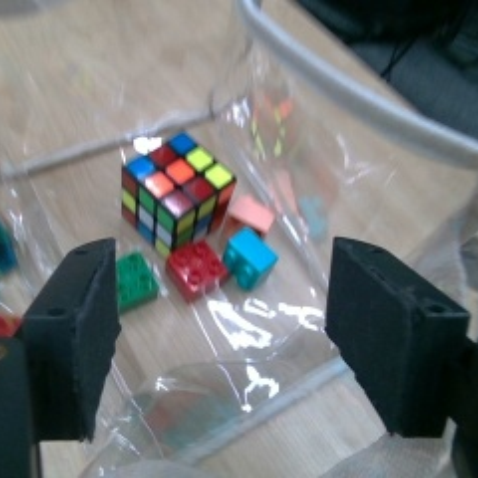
With a barrier placed midway between the blue brick seen at (249, 257) and the green brick seen at (136, 281), which side of it in the image, right or left, would the arm reach to grab the blue brick seen at (249, 257)?
right
If the blue brick seen at (249, 257) is towed to the right on screen, is it being pulled toward the green brick seen at (136, 281)?
no
